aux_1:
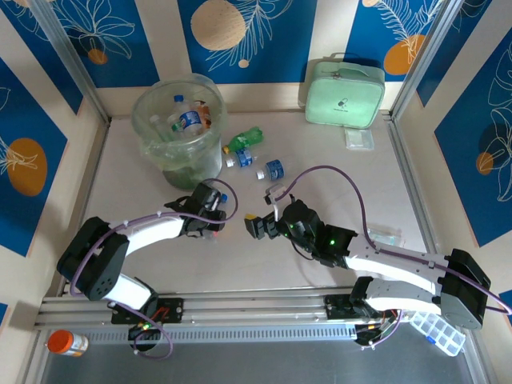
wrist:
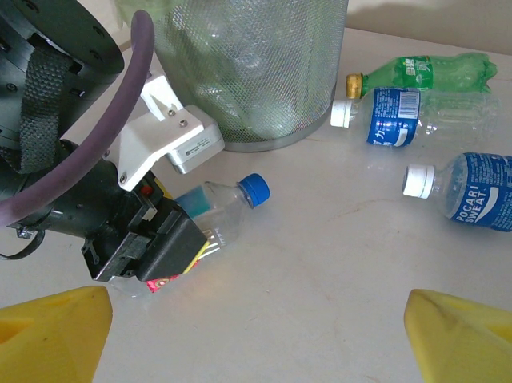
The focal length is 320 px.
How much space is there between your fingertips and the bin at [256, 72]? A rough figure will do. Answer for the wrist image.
26 cm

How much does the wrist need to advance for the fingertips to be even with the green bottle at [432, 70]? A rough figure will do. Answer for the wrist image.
31 cm

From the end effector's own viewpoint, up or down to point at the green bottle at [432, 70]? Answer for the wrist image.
Up

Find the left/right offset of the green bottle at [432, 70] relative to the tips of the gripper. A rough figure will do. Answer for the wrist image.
20 cm to the right

